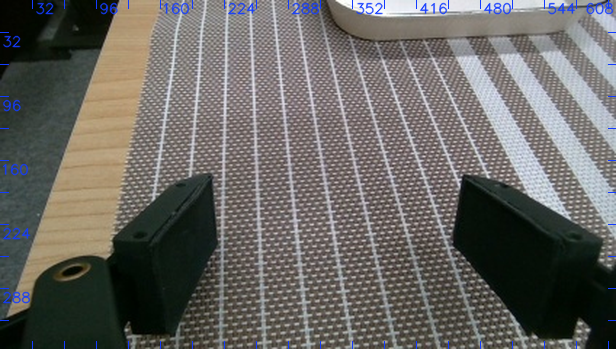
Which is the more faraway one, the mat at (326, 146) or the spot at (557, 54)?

spot at (557, 54)

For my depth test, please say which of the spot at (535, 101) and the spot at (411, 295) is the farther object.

spot at (535, 101)

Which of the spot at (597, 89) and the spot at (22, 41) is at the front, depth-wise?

spot at (597, 89)

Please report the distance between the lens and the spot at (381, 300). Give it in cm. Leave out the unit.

9.9

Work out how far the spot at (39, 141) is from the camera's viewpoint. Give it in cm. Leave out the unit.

87.7

